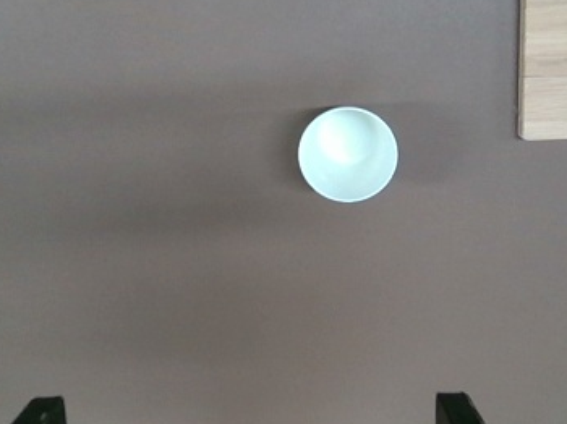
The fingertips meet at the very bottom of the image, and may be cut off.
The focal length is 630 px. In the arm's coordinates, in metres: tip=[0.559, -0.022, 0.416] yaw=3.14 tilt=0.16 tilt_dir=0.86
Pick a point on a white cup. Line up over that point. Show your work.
White cup: pixel (347, 148)
Where the gripper would land: (319, 143)
Gap right in the image ≈ 0.024 m
Gap up in the image ≈ -0.008 m
Image right, in the arm's axes = (cos(yaw), sin(yaw)) = (cos(3.14), sin(3.14)) = (-1.000, 0.002)
Image up, in the arm's axes = (-sin(yaw), cos(yaw)) = (-0.002, -1.000)
Move = gap right × image right + gap up × image up = 0.024 × (-1.000, 0.002) + (-0.008) × (-0.002, -1.000) = (-0.024, 0.008) m
Target = tip + move = (0.559, -0.022) + (-0.024, 0.008) = (0.535, -0.014) m
Length of the move = √((-0.024)² + 0.008²) = 0.025 m
Lined up already (within 0.02 m)? 0.025 ≥ 0.02, so no
